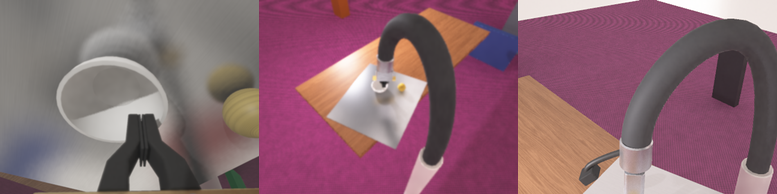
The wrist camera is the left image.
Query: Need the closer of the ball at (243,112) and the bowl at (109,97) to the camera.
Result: the ball
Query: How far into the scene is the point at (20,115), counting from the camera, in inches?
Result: 6.8 in
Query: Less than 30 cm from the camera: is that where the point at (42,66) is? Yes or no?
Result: yes
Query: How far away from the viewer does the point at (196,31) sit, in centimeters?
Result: 10.9 cm
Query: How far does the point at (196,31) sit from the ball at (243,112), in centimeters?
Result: 6.8 cm
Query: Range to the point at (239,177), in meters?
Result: 1.966 m
